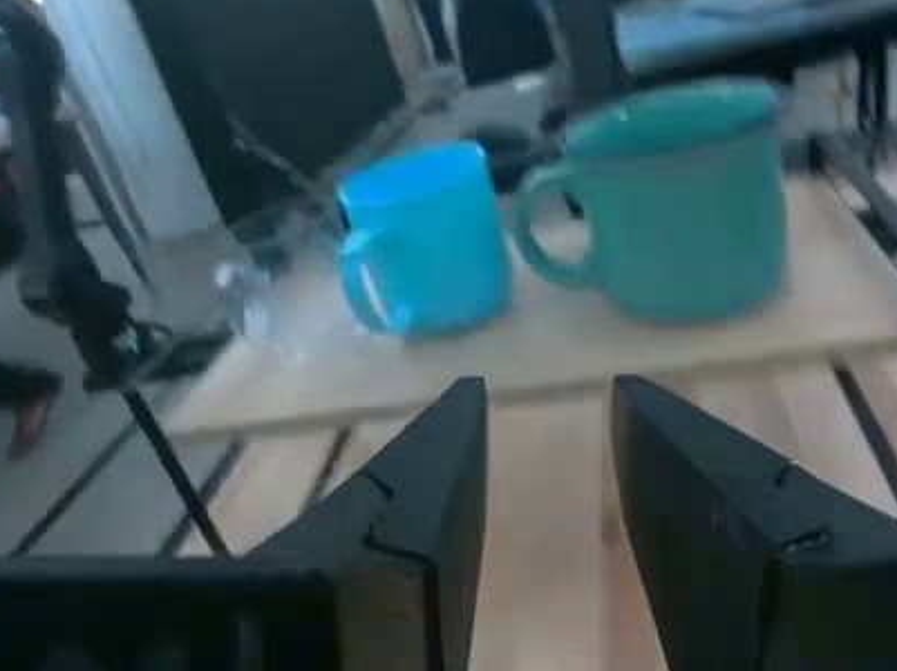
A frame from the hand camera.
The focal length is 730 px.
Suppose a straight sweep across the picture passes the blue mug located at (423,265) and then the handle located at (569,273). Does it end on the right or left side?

right

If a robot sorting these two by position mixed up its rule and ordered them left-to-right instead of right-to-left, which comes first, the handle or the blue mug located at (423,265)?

the blue mug

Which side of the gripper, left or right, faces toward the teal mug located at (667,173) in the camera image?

right

